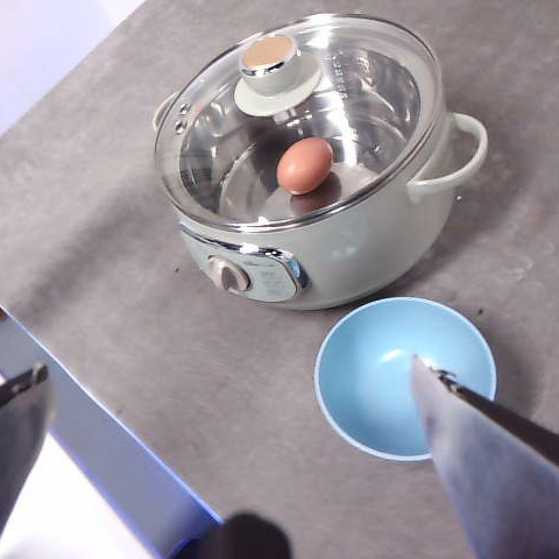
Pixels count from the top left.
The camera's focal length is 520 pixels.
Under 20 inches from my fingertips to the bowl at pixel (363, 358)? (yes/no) Yes.
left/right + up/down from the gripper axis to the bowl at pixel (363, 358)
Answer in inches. Move 4.0 inches to the right and 5.4 inches down.
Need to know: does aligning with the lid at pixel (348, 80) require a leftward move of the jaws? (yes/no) No.
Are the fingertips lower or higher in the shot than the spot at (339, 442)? The fingertips are higher in the shot.
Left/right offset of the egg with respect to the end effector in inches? Just about 2.4 inches to the right.
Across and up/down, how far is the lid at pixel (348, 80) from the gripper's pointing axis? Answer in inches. To center the lid at pixel (348, 80) on the tool axis, the gripper moves 4.0 inches to the right and 2.6 inches up.
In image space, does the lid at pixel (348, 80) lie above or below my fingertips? In the image, the lid at pixel (348, 80) is above the fingertips.
